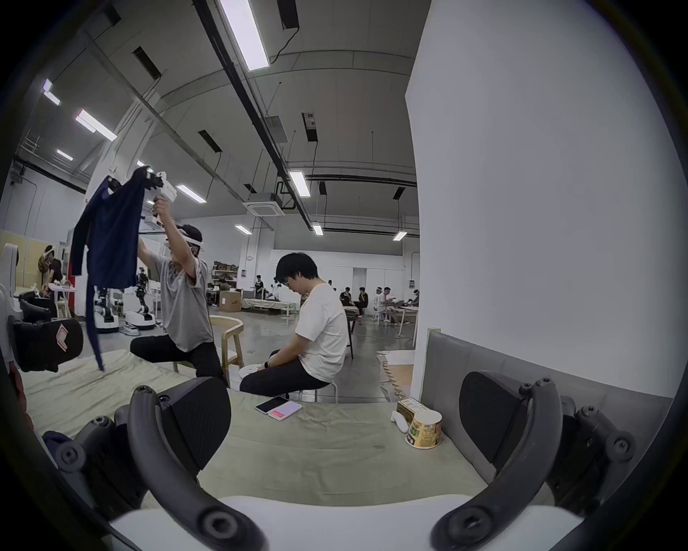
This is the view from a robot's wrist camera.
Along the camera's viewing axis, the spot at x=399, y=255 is 9.0 m out.
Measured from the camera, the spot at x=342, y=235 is 9.0 m away.
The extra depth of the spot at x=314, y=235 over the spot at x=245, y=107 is 6.8 m.
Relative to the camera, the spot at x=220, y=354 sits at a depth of 1.2 m.
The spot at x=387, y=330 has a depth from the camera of 5.8 m.
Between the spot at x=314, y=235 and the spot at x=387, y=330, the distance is 5.3 m.
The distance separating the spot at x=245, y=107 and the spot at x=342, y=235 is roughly 7.0 m.
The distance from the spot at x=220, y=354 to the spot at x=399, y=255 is 8.6 m.
